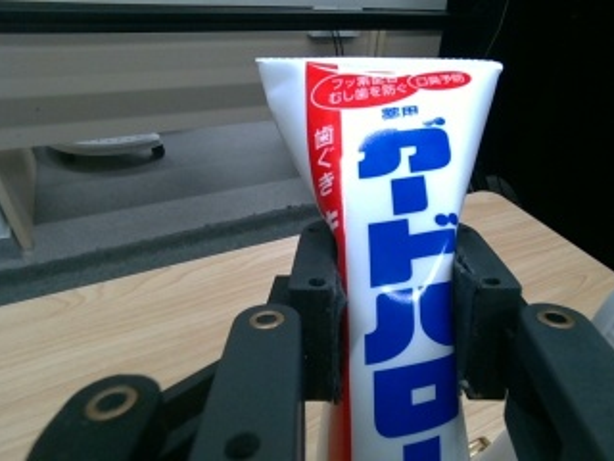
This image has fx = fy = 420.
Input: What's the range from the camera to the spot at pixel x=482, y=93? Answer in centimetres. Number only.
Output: 8.8
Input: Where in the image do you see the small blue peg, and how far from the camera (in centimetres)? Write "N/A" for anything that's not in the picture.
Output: N/A
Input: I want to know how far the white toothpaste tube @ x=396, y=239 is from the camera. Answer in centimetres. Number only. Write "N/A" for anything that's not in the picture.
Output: 8.7
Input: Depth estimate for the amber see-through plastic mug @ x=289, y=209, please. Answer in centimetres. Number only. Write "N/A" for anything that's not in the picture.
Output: N/A
